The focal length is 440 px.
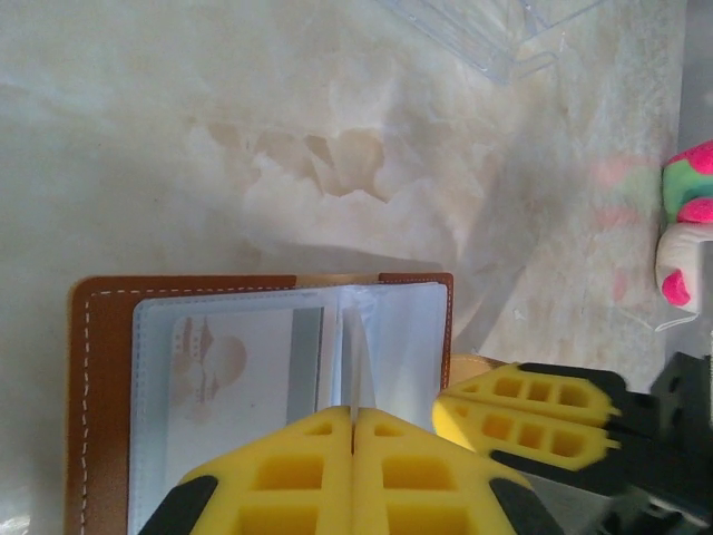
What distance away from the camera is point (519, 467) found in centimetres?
13.9

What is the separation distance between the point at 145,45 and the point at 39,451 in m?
0.105

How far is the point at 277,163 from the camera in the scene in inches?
5.71

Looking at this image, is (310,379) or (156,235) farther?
(310,379)

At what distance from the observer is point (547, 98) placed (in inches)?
11.33

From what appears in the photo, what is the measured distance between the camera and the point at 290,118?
14.8 cm

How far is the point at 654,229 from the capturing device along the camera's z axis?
50.2 cm

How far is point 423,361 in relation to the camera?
190 mm

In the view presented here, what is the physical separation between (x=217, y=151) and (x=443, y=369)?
13.8cm

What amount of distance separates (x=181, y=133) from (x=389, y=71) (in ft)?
0.317

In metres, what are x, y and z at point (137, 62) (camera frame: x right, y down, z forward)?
(-0.056, -0.055, 0.114)

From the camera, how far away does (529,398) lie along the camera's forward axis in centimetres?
17.0

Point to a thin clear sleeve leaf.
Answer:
(355, 357)

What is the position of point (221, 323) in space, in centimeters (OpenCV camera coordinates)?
(-3.7, 1.5, 12.8)

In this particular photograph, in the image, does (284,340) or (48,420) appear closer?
(48,420)

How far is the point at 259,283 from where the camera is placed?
13.9 centimetres

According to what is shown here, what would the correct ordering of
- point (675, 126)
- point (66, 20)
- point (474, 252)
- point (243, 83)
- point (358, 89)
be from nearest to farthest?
1. point (66, 20)
2. point (243, 83)
3. point (358, 89)
4. point (474, 252)
5. point (675, 126)

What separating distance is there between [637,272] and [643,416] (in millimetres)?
375
